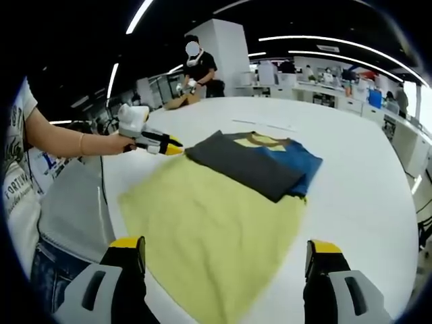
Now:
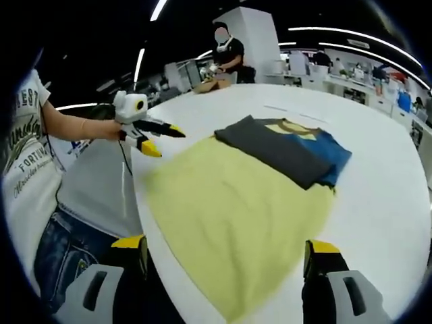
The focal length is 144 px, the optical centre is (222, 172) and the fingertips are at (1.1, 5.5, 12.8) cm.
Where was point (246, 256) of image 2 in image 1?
[221, 271]
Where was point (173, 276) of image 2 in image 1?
[154, 295]
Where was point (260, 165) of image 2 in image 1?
[229, 181]
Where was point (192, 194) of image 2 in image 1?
[164, 214]
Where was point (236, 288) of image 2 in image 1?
[216, 301]
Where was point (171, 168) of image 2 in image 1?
[143, 189]
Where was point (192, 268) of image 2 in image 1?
[170, 286]
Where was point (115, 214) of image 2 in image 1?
[93, 241]
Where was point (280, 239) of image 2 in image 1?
[253, 253]
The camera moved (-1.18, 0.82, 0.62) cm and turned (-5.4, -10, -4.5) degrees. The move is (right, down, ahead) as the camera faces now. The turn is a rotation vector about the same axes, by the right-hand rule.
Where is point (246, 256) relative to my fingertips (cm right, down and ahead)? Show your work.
Match in image 1: (221, 271)
Lens distortion: too large to triangulate
Estimated depth ≈ 15.1 cm
Right of the camera ≈ 2.8 cm
Down from the camera ≈ 10.1 cm
From the fingertips = (right, down, depth) - fingertips = (2.8, 10.1, 15.1) - (1.1, 5.5, 12.8) = (1.7, 4.6, 2.3) cm
Between the fingers? no
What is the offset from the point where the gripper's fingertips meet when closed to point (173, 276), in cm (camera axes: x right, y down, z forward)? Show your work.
Match in image 1: (154, 295)
Lens distortion: too large to triangulate
Estimated depth ≈ 14.6 cm
Right of the camera ≈ -6.6 cm
Down from the camera ≈ 13.8 cm
From the fingertips = (right, down, depth) - fingertips = (-6.6, 13.8, 14.6) - (1.1, 5.5, 12.8) = (-7.7, 8.3, 1.8) cm
Between the fingers? no
